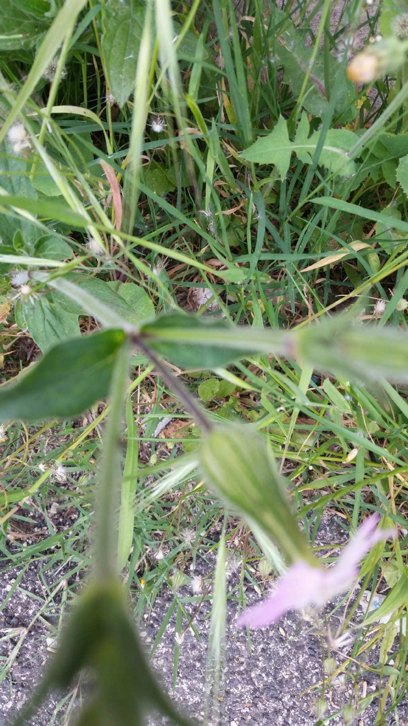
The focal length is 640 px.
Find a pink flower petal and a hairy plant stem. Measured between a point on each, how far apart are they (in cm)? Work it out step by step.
Pink flower petal: pixel (316, 579), depth ~ 6.4 cm
Hairy plant stem: pixel (110, 474), depth ~ 6.9 cm
Offset in the image plane ~ 2.3 cm
Depth offset = 6.9 - 6.4 = 0.5 cm
Total distance = sqrt(offset in the image plane**2 + depth offset**2) = sqrt(2.3**2 + 0.5**2) = 2.4 cm
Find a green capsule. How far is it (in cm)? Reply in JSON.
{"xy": [252, 486], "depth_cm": 7.0}
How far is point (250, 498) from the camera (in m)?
0.069
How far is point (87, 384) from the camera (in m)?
0.076
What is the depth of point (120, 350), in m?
0.077
